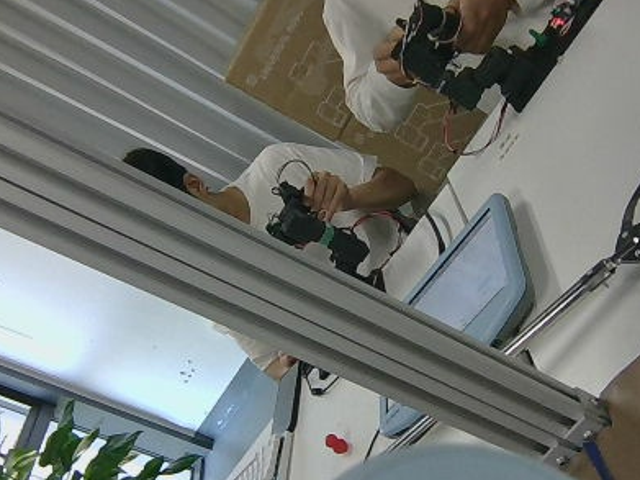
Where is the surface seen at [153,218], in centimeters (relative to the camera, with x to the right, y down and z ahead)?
(-9.9, -1.3, 46.7)

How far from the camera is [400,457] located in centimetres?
14.0

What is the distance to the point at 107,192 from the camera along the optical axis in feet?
1.501

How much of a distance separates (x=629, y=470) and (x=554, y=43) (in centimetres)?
71.8

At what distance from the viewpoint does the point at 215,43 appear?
335.1cm

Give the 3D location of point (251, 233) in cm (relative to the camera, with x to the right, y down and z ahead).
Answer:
(-4.3, -0.4, 49.0)

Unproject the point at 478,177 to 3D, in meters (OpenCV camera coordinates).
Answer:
(0.239, -0.094, 1.135)

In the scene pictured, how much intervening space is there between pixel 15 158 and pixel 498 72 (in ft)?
2.675

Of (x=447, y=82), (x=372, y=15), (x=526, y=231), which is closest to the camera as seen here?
(x=526, y=231)

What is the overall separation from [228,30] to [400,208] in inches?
77.25

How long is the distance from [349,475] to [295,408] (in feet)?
4.153

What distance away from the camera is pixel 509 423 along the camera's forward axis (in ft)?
1.831

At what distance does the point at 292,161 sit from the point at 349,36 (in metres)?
0.277

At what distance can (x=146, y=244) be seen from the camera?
473 mm

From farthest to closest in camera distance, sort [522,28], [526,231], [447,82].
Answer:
[522,28]
[447,82]
[526,231]

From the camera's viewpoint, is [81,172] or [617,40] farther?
[617,40]

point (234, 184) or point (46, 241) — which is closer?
point (46, 241)

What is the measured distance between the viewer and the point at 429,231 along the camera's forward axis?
120.2 centimetres

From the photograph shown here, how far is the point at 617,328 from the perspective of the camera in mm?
718

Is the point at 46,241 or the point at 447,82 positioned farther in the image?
the point at 447,82

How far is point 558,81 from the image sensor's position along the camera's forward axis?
1.044m

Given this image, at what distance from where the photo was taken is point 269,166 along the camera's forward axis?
1.603 meters

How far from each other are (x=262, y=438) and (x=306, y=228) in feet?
1.527
